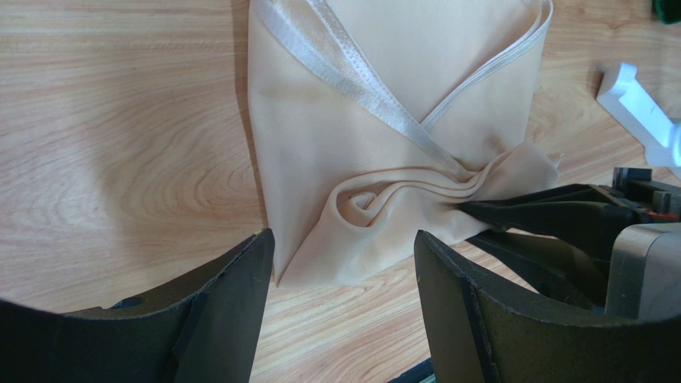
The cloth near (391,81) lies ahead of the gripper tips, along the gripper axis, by 4 inches.
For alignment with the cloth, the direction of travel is right.
